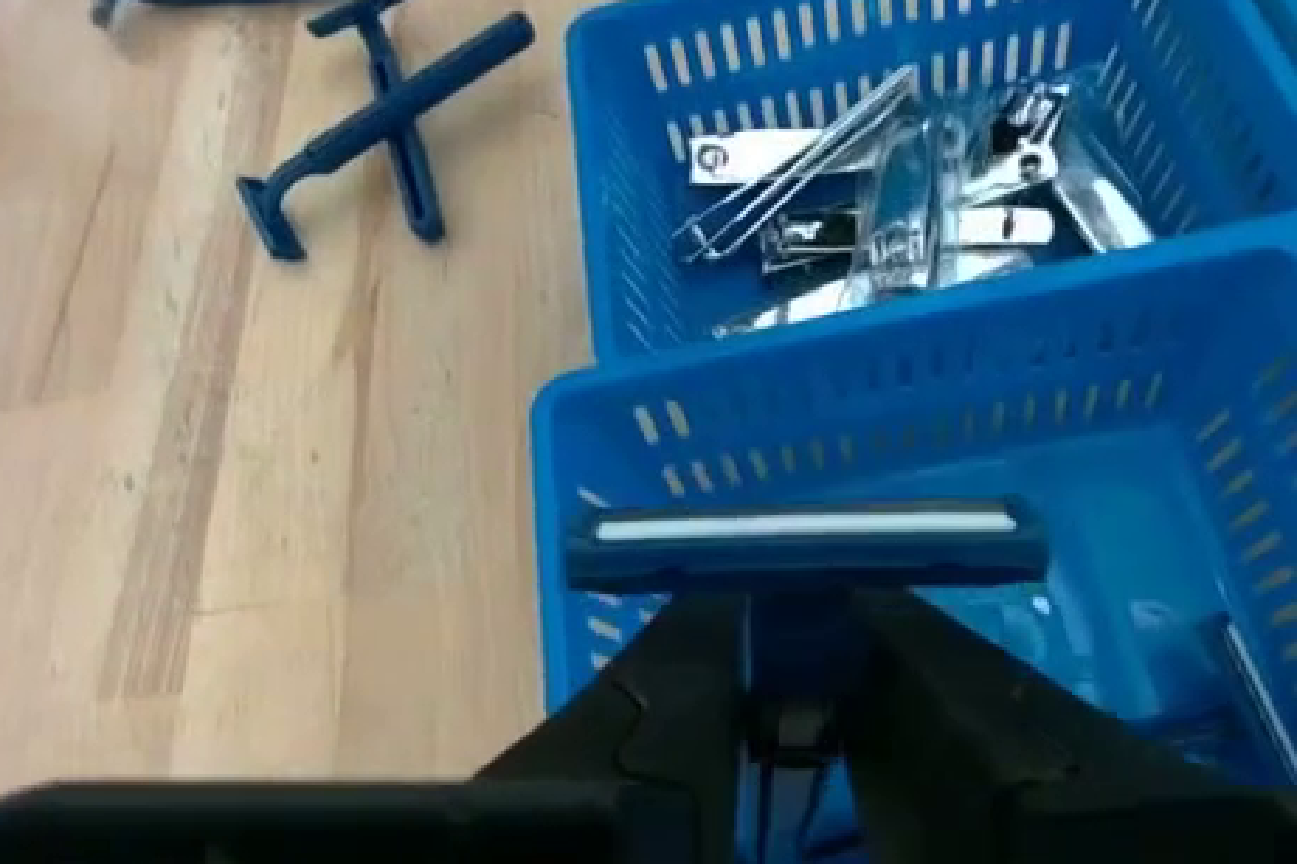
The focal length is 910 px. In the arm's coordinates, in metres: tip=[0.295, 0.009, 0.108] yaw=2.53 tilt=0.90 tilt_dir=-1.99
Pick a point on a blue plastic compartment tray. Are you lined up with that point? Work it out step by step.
Blue plastic compartment tray: pixel (755, 46)
Where the gripper would land if it went straight down: (781, 595)
Error right in the picture ≈ -0.008 m
Error up in the picture ≈ 0.175 m
Picture right, in the arm's axes = (cos(yaw), sin(yaw)) = (cos(2.53), sin(2.53)) = (-0.819, 0.574)
Picture up, in the arm's axes = (-sin(yaw), cos(yaw)) = (-0.574, -0.819)
Move = error right × picture right + error up × picture up = -0.008 × (-0.819, 0.574) + 0.175 × (-0.574, -0.819) = (-0.094, -0.148) m
New position = tip + move = (0.295, 0.009) + (-0.094, -0.148) = (0.201, -0.139) m
Length of the move = √((-0.094)² + (-0.148)²) = 0.175 m
Lined up (within 0.02 m)? 0.175 ≥ 0.02, so no
